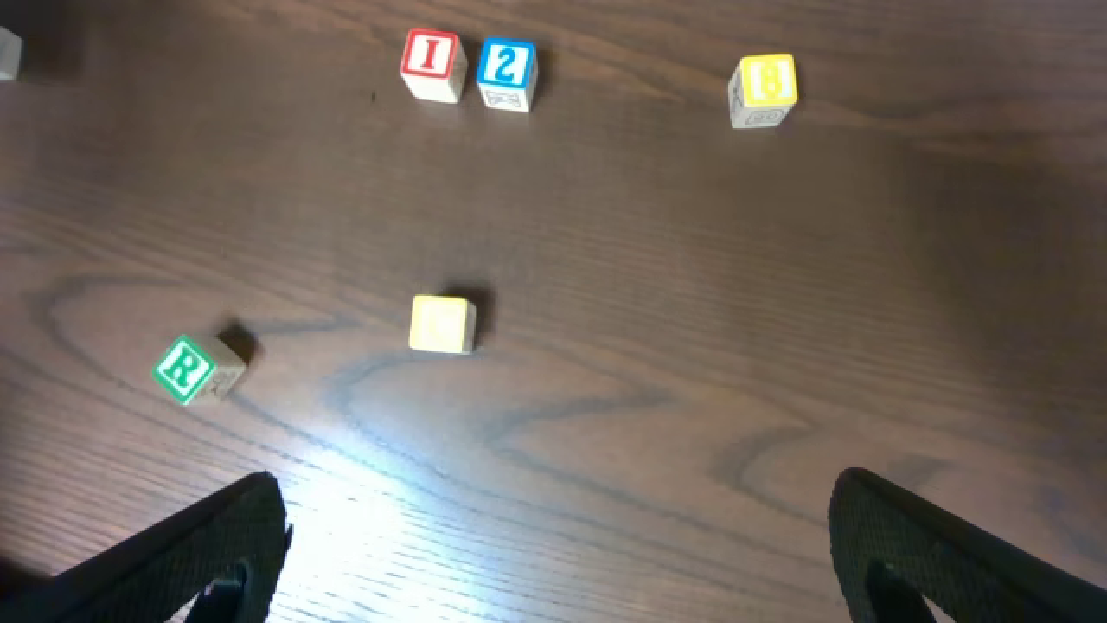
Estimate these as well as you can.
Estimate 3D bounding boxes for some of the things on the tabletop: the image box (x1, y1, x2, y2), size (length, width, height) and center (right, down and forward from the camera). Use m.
white block: [728, 54, 797, 130], [0.032, 0.031, 0.031], [0.121, -0.128, 0.331] m
white block: [477, 38, 538, 112], [0.033, 0.032, 0.031], [-0.026, -0.141, 0.341] m
white block: [400, 29, 467, 104], [0.033, 0.032, 0.031], [-0.072, -0.149, 0.344] m

